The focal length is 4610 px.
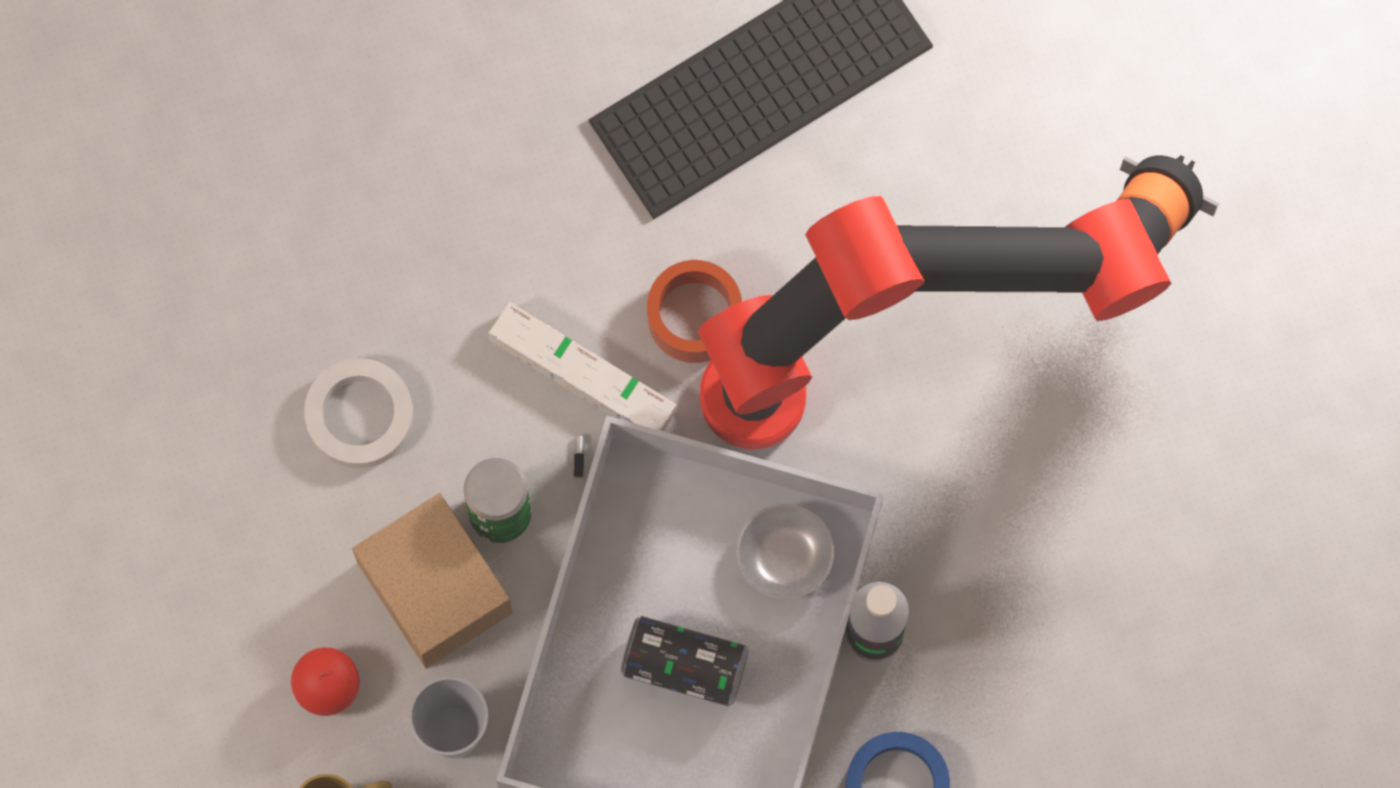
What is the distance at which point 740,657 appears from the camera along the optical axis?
4.758 m

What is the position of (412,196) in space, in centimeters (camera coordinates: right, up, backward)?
(-30.8, 21.2, -494.4)

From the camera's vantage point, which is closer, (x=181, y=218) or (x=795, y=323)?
(x=795, y=323)

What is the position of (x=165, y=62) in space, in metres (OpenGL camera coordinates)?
(-0.577, 0.358, -4.980)

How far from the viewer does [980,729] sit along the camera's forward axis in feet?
15.772

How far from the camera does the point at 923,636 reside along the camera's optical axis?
4831mm

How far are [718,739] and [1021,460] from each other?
0.438 metres

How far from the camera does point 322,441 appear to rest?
485.5 centimetres

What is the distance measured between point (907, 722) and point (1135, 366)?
45.5 centimetres

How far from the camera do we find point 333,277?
4923mm

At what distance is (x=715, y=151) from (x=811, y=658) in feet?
1.830

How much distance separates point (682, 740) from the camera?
4.801 metres

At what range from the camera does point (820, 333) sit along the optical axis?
460.1 centimetres

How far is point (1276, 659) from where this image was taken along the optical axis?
4825mm

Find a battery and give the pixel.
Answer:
(579, 456)

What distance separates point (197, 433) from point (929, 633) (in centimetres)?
80.2

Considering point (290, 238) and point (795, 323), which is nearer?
point (795, 323)
